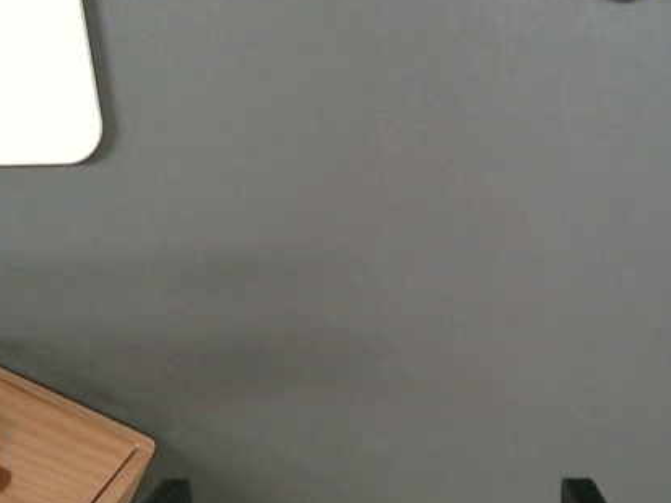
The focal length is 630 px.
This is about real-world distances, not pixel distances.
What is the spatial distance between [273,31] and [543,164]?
24.7cm

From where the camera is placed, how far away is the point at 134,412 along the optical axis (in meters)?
0.624

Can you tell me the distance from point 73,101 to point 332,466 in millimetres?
405

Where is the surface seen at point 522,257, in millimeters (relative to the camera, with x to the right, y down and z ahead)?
(166, 5, 542)

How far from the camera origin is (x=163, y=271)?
0.583 metres

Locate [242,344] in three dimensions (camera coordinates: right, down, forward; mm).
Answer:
(-85, 87, 593)

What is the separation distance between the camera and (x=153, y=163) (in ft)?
1.831

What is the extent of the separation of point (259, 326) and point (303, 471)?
158mm

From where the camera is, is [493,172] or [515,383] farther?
[515,383]

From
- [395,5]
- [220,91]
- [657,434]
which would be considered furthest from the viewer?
[657,434]

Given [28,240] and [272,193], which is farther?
[28,240]

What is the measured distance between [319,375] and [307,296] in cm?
8.0

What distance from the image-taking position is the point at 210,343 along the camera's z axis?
0.596 m

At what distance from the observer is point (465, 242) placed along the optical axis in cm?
54.5

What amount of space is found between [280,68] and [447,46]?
13.7 cm

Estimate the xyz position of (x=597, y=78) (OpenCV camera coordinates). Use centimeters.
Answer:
(21.4, -14.3, 49.7)

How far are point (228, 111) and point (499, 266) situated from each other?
0.880 ft

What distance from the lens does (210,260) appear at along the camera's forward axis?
1.887 ft

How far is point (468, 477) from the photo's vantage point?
23.86 inches

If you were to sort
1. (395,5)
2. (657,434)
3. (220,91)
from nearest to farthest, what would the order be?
(395,5), (220,91), (657,434)

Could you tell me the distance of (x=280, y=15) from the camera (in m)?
0.515

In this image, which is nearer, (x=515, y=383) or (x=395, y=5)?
(x=395, y=5)

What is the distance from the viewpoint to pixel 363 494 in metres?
0.623
